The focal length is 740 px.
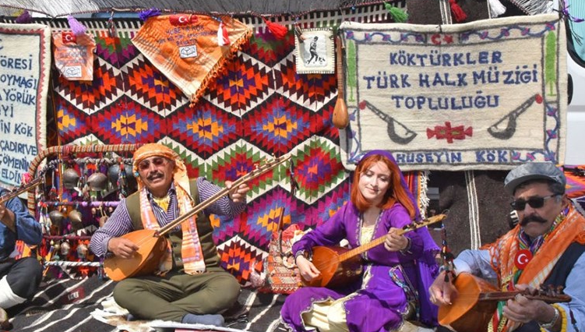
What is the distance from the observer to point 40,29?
5120 millimetres

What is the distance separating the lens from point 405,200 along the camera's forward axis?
4000mm

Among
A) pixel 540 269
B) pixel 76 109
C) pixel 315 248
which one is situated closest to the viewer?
pixel 540 269

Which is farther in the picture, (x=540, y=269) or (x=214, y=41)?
(x=214, y=41)

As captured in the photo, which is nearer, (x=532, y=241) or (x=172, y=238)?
(x=532, y=241)

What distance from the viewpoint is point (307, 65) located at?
4.67m

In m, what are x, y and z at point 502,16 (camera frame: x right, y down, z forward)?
(1.33, -0.94, 4.74)

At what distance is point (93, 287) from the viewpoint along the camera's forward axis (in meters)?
5.00

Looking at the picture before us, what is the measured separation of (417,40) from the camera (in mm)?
4539

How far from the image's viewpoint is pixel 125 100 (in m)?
5.11

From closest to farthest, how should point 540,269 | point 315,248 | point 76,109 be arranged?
1. point 540,269
2. point 315,248
3. point 76,109

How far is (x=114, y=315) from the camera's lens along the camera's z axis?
439 cm

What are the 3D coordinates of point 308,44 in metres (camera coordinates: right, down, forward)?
(0.10, -0.76, 4.64)

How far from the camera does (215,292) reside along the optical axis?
4.27 m

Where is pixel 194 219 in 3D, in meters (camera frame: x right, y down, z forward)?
(-0.59, 0.32, 4.43)

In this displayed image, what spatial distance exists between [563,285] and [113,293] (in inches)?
103

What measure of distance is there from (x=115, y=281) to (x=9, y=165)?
1.32 meters

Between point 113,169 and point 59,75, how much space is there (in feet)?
2.69

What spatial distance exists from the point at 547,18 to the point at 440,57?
637mm

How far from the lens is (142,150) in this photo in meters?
4.45

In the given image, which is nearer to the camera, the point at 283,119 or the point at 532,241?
the point at 532,241

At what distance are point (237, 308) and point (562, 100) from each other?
2298 mm

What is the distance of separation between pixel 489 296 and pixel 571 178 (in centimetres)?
171
